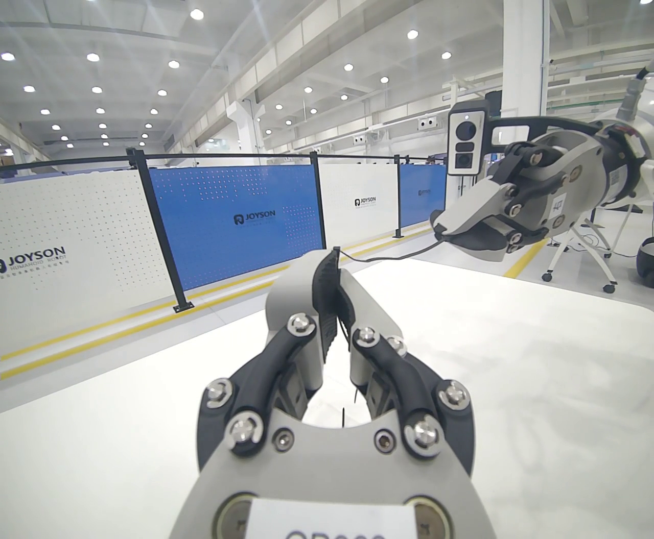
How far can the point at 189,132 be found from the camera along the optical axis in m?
5.741

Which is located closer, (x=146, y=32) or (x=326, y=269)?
(x=326, y=269)

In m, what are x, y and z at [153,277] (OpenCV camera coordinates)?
(-1.333, 0.059, 1.770)

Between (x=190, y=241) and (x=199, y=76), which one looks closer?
(x=190, y=241)

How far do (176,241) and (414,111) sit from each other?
17.819ft

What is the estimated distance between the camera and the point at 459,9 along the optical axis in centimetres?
385.7

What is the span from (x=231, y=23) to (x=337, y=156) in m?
3.614

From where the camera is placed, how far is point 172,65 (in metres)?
4.069

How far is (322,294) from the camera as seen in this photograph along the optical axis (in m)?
0.114

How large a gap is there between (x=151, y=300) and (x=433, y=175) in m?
3.759

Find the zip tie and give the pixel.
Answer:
[389,259]

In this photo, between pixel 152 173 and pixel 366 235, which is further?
pixel 366 235

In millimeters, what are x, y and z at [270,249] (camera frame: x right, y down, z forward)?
(-580, -186, 2294)

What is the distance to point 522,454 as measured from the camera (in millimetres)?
208

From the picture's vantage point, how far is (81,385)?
340mm

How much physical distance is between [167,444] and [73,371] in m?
1.727

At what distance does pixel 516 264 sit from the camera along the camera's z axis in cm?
196.4

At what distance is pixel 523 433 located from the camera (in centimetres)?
22.6
